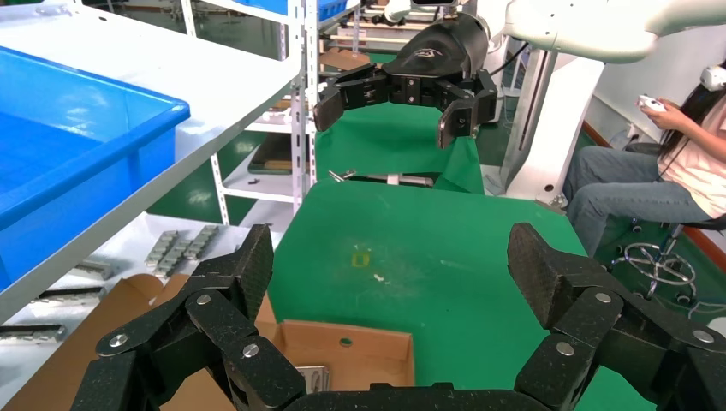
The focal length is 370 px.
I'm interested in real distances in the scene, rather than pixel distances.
Between the spot at (x=466, y=150) and the spot at (x=294, y=293), the distance is 92 centimetres.
Between the spot at (x=409, y=196) and the spot at (x=649, y=236), the distance is 202 centimetres.
Between the spot at (x=275, y=87) and the spot at (x=141, y=288), the distance is 36 centimetres.
The spot at (x=409, y=196) has a depth from the camera of 87 centimetres.
From the viewpoint of this photo, the spot at (x=294, y=293) is 60 centimetres away.
